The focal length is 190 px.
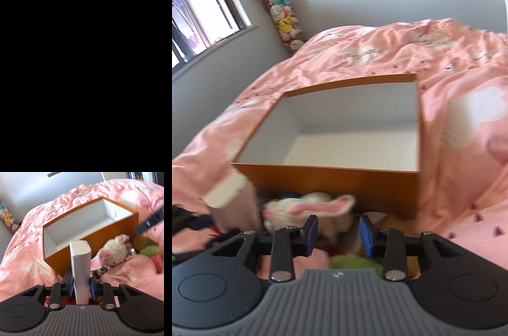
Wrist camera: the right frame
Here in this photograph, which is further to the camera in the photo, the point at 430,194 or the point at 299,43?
the point at 299,43

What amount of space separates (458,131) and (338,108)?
254 millimetres

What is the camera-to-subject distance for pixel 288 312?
0.039m

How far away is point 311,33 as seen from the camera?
1958 mm

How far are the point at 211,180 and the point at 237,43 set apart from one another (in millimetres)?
1813

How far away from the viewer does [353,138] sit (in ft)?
1.346

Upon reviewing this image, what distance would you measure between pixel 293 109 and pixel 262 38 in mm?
1949

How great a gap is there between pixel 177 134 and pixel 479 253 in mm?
1741

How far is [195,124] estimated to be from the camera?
4.066ft

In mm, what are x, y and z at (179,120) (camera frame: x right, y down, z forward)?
(-1260, -391, 1097)

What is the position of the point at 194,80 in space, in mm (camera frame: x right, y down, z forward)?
(-1202, -739, 1142)

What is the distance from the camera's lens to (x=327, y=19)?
69.29 inches

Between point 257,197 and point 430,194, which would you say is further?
point 257,197

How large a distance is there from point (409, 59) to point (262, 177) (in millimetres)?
603

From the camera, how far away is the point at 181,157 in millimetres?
359

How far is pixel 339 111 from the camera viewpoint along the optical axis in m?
0.418

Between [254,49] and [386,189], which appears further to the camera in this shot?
[254,49]

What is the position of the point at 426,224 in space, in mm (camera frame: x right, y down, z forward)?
(122, 78, 247)

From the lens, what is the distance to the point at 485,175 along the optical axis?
0.194 metres

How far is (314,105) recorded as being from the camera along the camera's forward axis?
419mm

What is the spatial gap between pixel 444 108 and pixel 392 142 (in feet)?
0.402

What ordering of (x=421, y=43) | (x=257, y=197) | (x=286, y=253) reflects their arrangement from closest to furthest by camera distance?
(x=286, y=253) → (x=257, y=197) → (x=421, y=43)

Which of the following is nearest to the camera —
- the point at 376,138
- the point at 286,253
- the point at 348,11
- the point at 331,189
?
the point at 286,253
